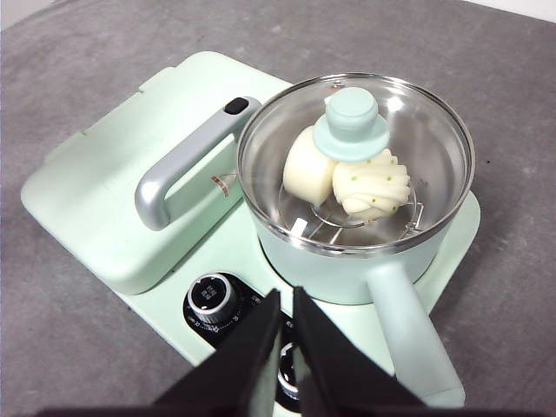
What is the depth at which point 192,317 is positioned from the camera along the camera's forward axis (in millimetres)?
302

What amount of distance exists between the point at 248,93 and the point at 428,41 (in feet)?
1.050

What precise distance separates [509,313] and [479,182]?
0.142m

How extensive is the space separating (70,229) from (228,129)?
0.153m

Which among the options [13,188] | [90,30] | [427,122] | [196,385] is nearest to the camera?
[196,385]

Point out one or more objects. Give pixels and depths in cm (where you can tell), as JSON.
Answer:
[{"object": "small steamer", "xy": [356, 235]}, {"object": "smooth bun", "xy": [308, 168], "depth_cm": 29.2}, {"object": "ridged bun", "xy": [373, 188], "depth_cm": 27.1}]

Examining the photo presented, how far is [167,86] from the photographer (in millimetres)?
425

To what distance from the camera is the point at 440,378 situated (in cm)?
20.2

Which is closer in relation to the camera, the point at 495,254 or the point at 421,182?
the point at 421,182

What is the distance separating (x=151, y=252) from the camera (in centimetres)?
30.4

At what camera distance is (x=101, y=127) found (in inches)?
15.58

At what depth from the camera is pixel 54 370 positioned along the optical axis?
348 mm

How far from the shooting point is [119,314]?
14.65 inches

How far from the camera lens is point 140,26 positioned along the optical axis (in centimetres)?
67.1

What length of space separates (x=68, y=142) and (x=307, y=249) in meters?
0.288

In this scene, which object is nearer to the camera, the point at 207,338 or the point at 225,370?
the point at 225,370

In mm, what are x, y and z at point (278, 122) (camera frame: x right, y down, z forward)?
(-5, -66, 302)

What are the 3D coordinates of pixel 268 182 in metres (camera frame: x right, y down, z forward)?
(-0.013, -0.019, 0.293)
